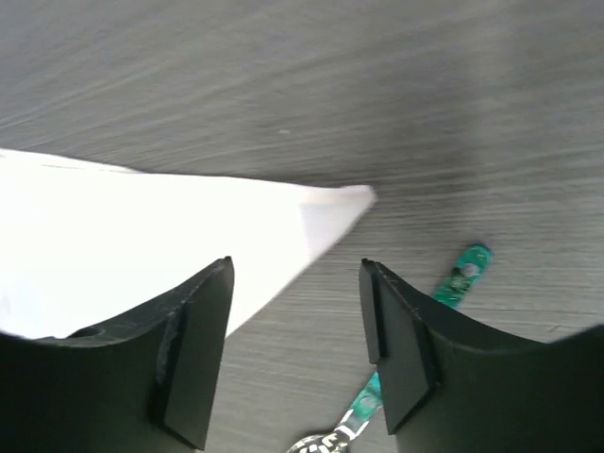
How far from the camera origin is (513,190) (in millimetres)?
162

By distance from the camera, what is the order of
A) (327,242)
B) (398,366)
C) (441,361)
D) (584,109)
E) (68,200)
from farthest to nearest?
1. (68,200)
2. (327,242)
3. (584,109)
4. (398,366)
5. (441,361)

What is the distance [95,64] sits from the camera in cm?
27.3

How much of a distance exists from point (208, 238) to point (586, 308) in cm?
20.9

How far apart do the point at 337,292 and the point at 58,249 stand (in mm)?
276

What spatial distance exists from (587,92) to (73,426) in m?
0.190

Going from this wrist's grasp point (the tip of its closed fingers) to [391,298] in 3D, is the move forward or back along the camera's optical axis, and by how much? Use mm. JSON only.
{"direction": "back", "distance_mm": 42}

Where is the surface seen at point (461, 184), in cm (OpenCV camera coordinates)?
(7.4, -1.9, 17.1)

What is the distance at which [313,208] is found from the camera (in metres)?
0.209

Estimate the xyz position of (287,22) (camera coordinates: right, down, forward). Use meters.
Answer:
(-0.009, -0.110, 0.197)

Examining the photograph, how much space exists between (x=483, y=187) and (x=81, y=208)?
30.6 centimetres

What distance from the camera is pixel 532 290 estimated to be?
165 millimetres

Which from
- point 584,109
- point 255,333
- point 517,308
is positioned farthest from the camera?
point 255,333

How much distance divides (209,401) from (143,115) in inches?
8.31

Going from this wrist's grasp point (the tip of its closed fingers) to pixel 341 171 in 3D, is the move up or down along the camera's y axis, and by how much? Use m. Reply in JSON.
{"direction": "up", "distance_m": 0.047}

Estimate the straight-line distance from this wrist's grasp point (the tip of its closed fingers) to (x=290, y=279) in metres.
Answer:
0.077

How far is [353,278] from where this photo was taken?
20.5 cm

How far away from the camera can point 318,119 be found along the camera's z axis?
199 millimetres

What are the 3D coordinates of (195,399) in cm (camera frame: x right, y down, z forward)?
(-3.0, 4.8, 10.2)

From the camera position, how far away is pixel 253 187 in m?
0.225

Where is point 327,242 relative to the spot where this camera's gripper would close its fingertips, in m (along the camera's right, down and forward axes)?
(0.017, -0.009, 0.059)

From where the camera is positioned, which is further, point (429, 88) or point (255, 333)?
point (255, 333)

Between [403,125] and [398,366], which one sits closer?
[398,366]

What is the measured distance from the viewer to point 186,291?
10.6 cm

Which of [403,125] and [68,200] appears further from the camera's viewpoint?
[68,200]

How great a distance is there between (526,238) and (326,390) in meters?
0.143

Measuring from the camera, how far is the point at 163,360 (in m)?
0.080
